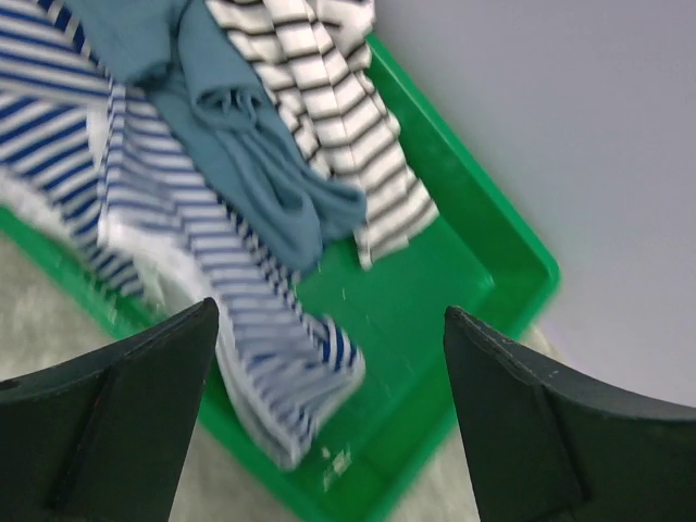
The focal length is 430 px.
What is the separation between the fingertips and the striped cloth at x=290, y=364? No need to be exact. Around 0.13 m, I'd say.
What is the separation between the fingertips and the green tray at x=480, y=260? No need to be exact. Around 0.24 m, I'd say.
